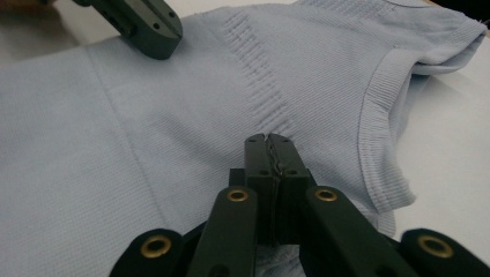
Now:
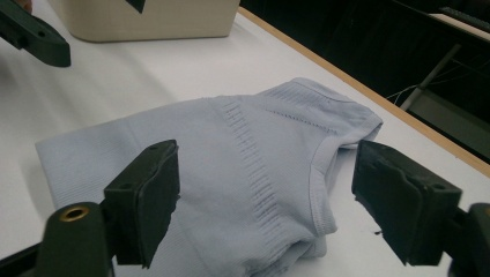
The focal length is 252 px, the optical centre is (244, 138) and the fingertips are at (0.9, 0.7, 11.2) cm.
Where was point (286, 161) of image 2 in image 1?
[321, 91]
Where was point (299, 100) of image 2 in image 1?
[348, 11]
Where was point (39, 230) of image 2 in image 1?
out of view
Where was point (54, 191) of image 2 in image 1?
out of view
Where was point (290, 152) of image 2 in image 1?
[330, 78]
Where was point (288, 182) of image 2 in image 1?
[322, 130]
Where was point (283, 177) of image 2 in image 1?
[315, 121]
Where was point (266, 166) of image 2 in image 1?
[287, 104]
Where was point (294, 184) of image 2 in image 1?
[332, 131]
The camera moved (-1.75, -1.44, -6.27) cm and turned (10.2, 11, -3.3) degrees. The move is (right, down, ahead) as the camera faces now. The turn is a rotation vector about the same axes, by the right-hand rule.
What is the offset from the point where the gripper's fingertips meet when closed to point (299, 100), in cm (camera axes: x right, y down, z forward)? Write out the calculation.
In image 1: (348, 11)
Lens distortion: small
Corrected for the turn = (348, 11) rotated by (-10.2, -11, 3.3) degrees = (295, 73)
Parallax in y = 73 - 100 = -27 px
Pixels from centre = 73 - 138 = -65 px
Depth = (focal length * move down - pixels from centre * move ahead) / parallax = (252 * (-1.44) - (-65) * (-6.27)) / (-27) = (-362.88 - 407.55) / (-27) = -770.43 / (-27) = 28.5 cm
Right of the camera = (x - centre x) * depth / focal length = (299 - 244) * 28.5 / 252 = 6.2 cm
Down from the camera = (y - centre y) * depth / focal length = (100 - 138) * 28.5 / 252 = -4.3 cm
From the fingertips = (right, down, depth) - fingertips = (6.2, -4.3, 28.5) - (0.9, 0.7, 11.2) = (5.3, -5.0, 17.3) cm
Between the fingers? no
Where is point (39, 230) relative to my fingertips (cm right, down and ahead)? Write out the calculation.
In image 1: out of view, so can't triangulate
Depth by eye ≈ 14.7 cm
Right of the camera = (x - centre x) * depth / focal length = (39 - 244) * 14.7 / 252 = -12.0 cm
Down from the camera = (y - centre y) * depth / focal length = (230 - 138) * 14.7 / 252 = 5.4 cm
From the fingertips = (right, down, depth) - fingertips = (-12.0, 5.4, 14.7) - (0.9, 0.7, 11.2) = (-12.9, 4.7, 3.5) cm
Between the fingers? no
